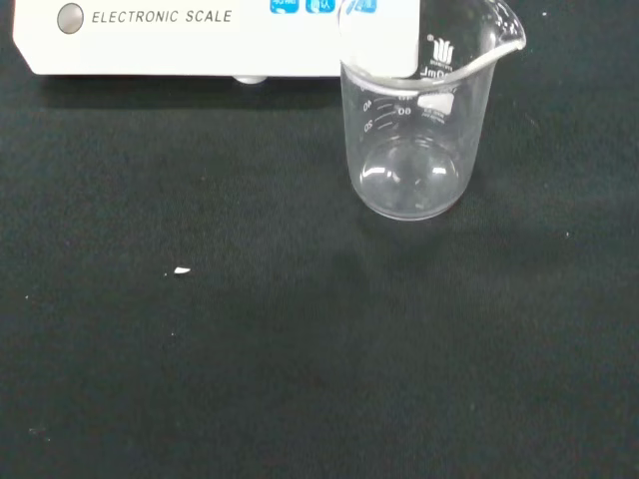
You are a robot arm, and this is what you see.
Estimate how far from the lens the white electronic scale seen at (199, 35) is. 27 cm.
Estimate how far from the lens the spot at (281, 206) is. 25 cm.
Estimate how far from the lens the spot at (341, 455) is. 20 cm.
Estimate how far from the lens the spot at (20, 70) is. 31 cm.
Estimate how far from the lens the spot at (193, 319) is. 23 cm.
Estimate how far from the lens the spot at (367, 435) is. 20 cm.
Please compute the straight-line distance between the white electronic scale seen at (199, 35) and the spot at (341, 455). 19 cm.
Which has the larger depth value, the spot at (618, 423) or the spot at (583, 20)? The spot at (583, 20).
